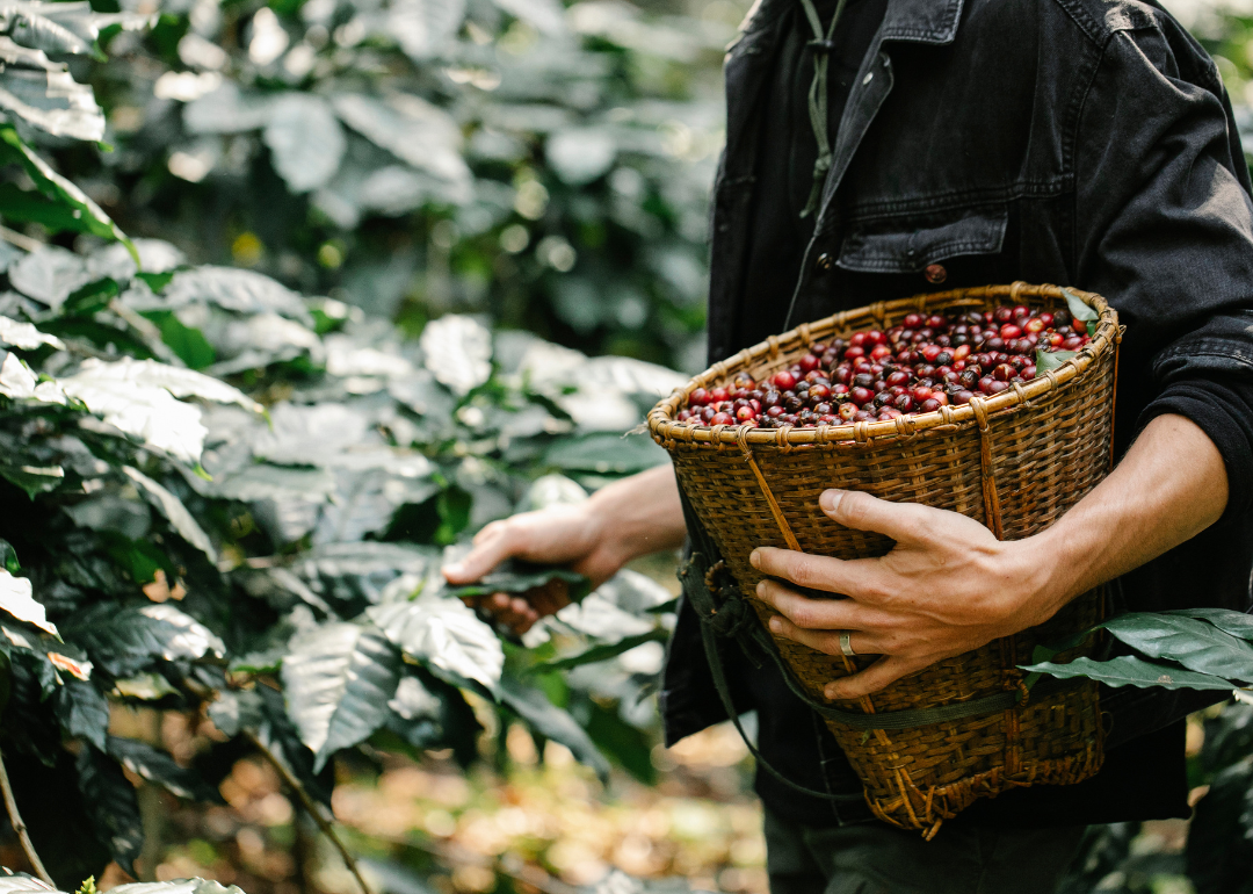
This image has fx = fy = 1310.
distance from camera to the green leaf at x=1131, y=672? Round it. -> Approximately 78 centimetres.
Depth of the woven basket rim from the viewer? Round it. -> Estimated at 75 centimetres.
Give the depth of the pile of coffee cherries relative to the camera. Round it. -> The pile of coffee cherries sits about 85 centimetres away.
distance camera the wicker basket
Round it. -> Approximately 78 centimetres.
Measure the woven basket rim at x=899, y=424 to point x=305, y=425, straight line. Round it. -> Around 59 centimetres.
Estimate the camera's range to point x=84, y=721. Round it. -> Close to 88 centimetres.
